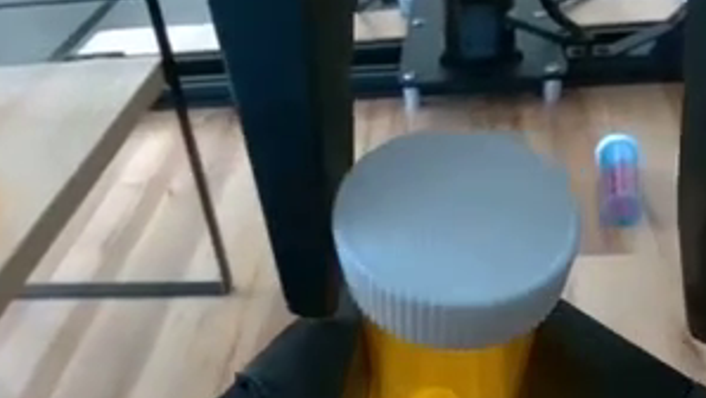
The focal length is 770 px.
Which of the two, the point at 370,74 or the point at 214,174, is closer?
the point at 214,174

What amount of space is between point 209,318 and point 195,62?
324mm

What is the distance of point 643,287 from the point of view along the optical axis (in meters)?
0.402

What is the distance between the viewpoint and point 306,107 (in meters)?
0.085

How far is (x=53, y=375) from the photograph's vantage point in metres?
0.411

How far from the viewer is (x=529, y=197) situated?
0.083 m

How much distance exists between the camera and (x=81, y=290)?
0.468 meters

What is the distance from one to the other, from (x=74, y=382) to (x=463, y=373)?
0.367m

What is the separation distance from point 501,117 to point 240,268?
0.756 feet

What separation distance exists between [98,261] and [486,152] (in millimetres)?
443

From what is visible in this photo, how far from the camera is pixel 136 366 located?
16.12 inches

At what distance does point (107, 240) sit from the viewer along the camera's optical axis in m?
0.510

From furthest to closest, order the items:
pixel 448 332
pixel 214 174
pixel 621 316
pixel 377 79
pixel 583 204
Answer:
pixel 377 79 → pixel 214 174 → pixel 583 204 → pixel 621 316 → pixel 448 332

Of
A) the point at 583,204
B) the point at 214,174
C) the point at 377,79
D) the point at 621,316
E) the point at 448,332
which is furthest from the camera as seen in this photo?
the point at 377,79

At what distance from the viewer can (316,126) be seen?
0.086 metres

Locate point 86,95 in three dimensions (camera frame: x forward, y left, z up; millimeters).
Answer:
(341, 117, 45)

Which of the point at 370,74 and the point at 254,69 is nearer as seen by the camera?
the point at 254,69

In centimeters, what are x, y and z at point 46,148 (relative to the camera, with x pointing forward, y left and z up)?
(30.6, 12.0, 2.0)

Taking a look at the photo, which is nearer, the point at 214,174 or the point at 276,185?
the point at 276,185

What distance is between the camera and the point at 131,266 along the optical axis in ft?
1.579

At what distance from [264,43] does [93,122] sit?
0.258m

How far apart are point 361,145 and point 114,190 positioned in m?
0.181

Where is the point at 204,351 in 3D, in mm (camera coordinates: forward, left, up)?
(411, 78, -81)
